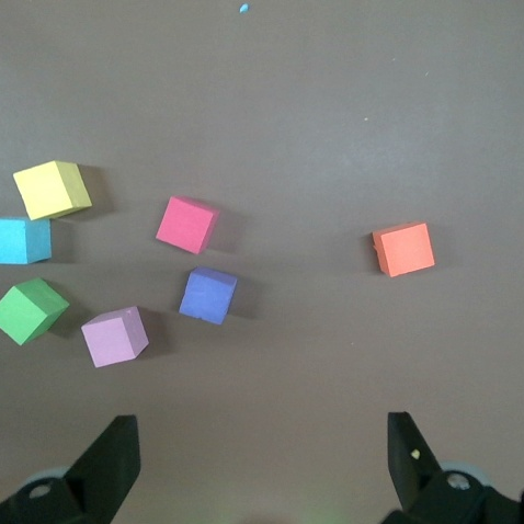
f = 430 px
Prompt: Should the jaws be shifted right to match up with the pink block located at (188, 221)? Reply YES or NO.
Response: NO.

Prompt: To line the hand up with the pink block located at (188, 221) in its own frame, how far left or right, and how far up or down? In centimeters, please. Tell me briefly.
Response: Move the gripper 12.2 centimeters left and 7.0 centimeters up.

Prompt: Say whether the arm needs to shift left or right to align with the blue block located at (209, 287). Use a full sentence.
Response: In the photo, the blue block located at (209, 287) is found to the left of the gripper.

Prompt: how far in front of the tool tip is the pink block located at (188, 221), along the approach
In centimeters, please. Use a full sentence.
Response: The remaining forward travel before the fingers are even with the pink block located at (188, 221) is 40.6 centimeters.

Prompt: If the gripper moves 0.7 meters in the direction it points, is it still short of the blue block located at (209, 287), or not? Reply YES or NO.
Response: NO.

